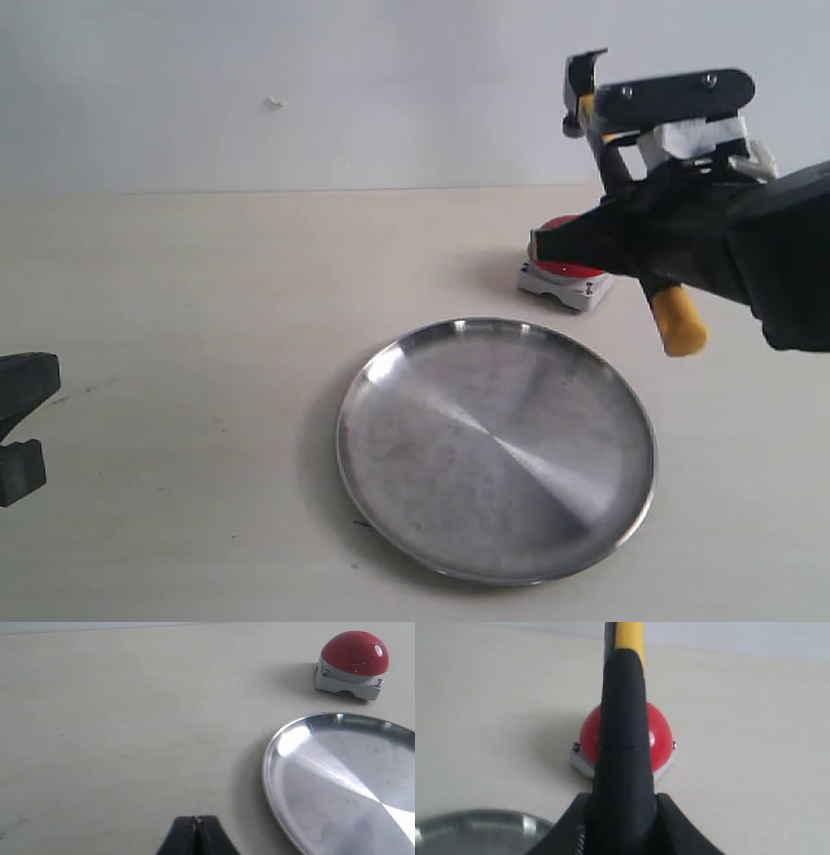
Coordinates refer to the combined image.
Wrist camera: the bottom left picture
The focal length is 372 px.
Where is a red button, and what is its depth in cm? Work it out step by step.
Pixel: (354, 653)
Endpoints: (347, 691), (360, 630)
Span in the image = √((360 − 347)² + (691 − 630)²) = 62 px
Physical span ≈ 8.7 cm
Depth = focal length × physical span / span in the image = 372 × 8.7 / 62 = 52.2 cm
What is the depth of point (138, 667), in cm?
52.6
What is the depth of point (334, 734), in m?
0.462
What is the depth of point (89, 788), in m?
0.362
